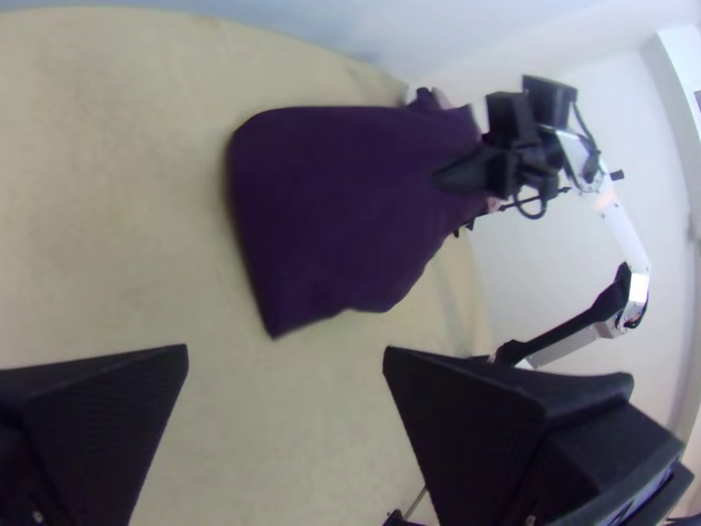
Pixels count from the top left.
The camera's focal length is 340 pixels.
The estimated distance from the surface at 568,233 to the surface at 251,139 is 1.70 m.
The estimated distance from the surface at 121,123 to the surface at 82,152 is 0.05 m.
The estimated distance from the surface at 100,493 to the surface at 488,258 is 1.91 m.
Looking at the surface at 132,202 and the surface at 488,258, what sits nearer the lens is the surface at 132,202.
